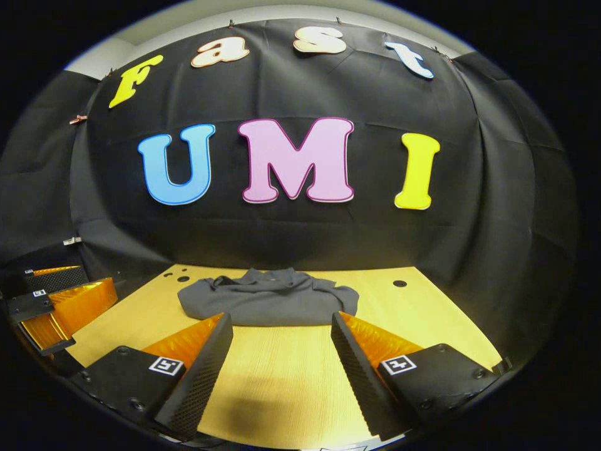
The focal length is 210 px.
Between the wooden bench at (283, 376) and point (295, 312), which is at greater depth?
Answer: Of the wooden bench at (283, 376) and point (295, 312), the more remote from the camera is point (295, 312).
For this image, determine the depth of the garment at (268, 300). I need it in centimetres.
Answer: The camera is separated from the garment at (268, 300) by 53.5 cm.
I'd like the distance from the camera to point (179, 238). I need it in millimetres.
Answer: The camera sees point (179, 238) at a depth of 714 mm.
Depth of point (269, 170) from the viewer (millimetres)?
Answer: Measured from the camera, point (269, 170) is 606 mm away.
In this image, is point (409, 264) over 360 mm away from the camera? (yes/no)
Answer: yes
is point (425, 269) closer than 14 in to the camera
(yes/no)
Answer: no
